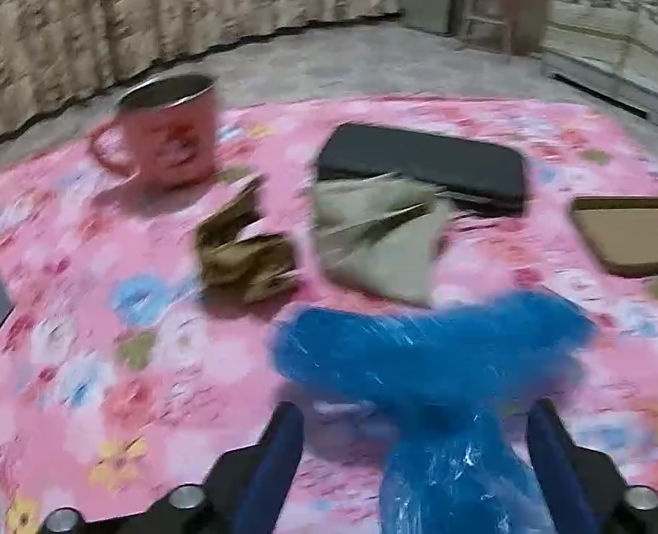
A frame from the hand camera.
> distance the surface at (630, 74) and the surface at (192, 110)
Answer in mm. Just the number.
2104
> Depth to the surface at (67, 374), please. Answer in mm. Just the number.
208
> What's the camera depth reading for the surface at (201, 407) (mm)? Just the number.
192
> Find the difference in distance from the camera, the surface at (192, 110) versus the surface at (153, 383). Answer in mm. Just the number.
85
